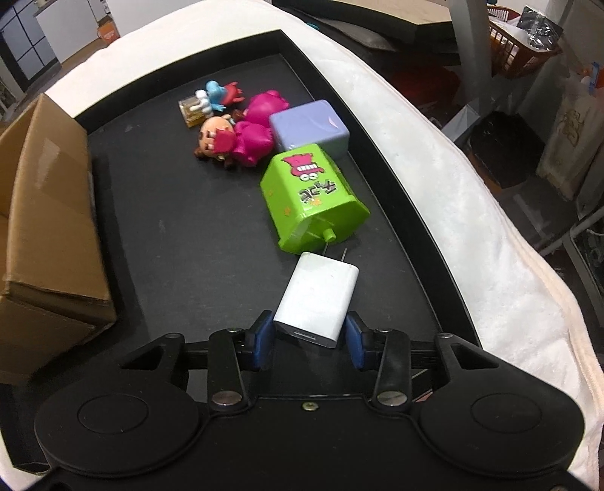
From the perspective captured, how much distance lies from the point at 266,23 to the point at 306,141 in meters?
0.317

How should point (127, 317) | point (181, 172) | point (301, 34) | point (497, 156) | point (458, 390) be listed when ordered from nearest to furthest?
point (458, 390), point (127, 317), point (181, 172), point (301, 34), point (497, 156)

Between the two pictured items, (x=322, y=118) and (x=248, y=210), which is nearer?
(x=322, y=118)

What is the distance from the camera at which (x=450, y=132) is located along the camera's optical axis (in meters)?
0.493

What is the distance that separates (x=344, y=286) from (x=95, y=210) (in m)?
0.227

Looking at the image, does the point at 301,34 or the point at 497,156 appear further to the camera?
the point at 497,156

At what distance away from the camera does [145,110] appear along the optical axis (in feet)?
0.786

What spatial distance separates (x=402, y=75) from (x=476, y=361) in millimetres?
533

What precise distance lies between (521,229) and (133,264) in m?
0.893

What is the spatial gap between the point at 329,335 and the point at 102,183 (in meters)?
0.246

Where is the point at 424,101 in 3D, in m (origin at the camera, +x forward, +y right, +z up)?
(0.521, 0.250, 0.334)

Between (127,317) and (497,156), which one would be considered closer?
(127,317)

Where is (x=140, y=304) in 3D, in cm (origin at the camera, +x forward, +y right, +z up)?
(17.1, -12.0, -3.6)

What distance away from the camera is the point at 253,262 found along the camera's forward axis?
7.15 inches

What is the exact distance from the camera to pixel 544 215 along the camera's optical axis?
0.572m

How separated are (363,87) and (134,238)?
24.1cm

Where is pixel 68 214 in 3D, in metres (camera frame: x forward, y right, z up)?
(0.133, -0.159, 0.025)

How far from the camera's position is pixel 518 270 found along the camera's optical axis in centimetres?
16.5

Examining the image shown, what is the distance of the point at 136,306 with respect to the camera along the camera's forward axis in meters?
0.170

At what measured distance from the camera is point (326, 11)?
0.345 m

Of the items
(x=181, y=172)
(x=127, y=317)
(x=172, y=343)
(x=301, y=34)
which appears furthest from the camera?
(x=301, y=34)

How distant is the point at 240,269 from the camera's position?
180 millimetres

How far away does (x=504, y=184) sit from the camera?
48.2 centimetres
